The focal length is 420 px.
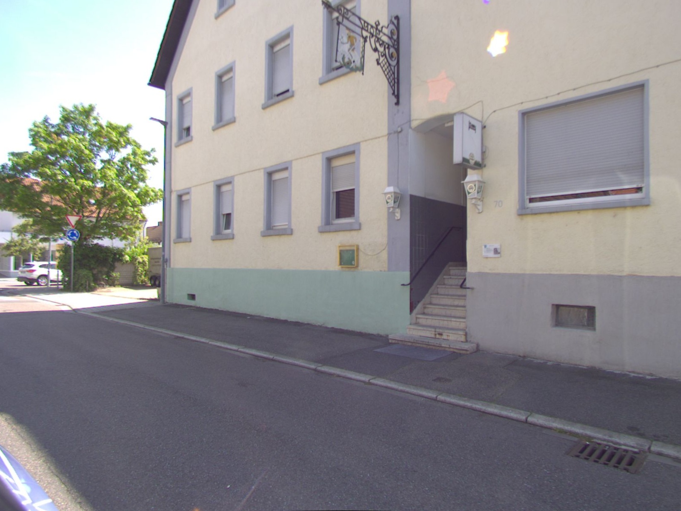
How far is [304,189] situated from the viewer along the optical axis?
1015 cm

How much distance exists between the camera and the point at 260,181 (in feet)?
37.7

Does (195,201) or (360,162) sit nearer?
(360,162)

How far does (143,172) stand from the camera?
25593 mm

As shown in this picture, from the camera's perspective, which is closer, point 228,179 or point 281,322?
point 281,322

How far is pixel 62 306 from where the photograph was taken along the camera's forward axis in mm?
15999

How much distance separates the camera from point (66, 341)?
831 centimetres

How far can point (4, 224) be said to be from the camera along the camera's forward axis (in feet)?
151

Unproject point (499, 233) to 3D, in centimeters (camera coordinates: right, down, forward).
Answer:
(257, -35, 684)

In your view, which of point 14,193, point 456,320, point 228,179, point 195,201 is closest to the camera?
point 456,320

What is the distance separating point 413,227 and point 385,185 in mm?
1049

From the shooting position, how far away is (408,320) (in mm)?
7957

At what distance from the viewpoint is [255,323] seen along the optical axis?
10.4 m

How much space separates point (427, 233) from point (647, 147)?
3.75m

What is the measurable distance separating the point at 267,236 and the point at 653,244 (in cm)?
832

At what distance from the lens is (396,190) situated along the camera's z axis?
7940mm

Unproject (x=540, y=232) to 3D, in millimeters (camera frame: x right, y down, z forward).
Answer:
(3022, -333, 6386)

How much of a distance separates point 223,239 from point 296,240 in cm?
333

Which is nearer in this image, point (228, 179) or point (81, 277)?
point (228, 179)

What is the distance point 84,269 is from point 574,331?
25.3 metres

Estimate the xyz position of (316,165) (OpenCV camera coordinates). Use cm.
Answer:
(-57, -206, 992)

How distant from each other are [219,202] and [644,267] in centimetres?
1110

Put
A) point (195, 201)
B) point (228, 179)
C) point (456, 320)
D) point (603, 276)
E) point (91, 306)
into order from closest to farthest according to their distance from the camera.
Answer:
point (603, 276) < point (456, 320) < point (228, 179) < point (195, 201) < point (91, 306)
